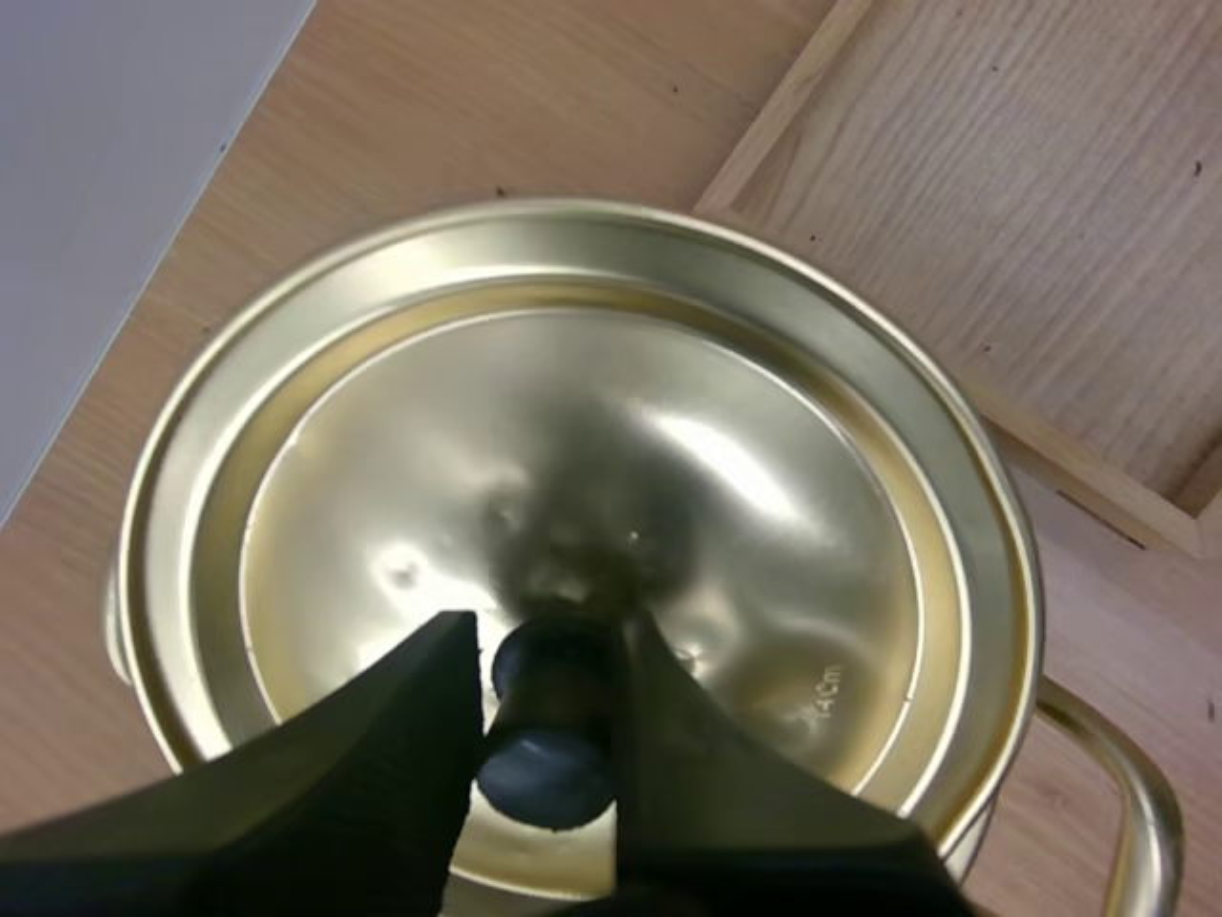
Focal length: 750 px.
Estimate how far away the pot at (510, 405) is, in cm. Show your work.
True size ≈ 15.8 cm
Opposite edges: (148, 447), (1038, 585)
Apparent size = √((1038 - 148)² + (585 - 447)²) = 901 px
Distance from the camera = focal length × true size / apparent size = 750 × 15.8 / 901 = 13.2 cm
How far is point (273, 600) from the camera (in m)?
0.140
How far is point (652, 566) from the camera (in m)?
0.136
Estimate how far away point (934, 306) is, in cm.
20.9
